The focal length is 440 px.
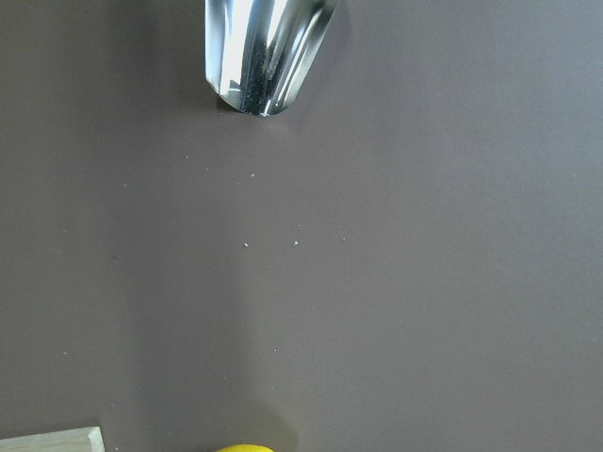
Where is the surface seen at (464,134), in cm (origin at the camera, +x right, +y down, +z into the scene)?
(12.5, -7.0, 33.9)

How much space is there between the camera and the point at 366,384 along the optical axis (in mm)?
348

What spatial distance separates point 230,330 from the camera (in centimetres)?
35.0

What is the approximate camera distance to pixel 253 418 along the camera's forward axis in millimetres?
352

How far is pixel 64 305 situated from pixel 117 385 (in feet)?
0.256

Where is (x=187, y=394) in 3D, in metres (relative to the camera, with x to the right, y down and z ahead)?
(-0.094, 0.138, 0.353)

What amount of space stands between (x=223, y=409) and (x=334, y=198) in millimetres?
193

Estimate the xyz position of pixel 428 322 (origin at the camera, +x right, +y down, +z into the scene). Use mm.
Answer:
(99, 78, 345)

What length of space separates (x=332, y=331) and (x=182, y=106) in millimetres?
215

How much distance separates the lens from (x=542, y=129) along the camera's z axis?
33.7 centimetres

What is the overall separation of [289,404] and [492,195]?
0.231 metres

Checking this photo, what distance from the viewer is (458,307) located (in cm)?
34.4

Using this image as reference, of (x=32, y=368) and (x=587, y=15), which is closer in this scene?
(x=587, y=15)

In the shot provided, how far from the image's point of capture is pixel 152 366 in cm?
35.3

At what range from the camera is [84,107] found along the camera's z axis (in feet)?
1.136

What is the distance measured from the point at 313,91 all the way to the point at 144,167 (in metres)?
0.146

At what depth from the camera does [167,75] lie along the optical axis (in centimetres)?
34.4

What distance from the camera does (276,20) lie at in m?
0.318

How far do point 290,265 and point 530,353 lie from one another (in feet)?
0.664
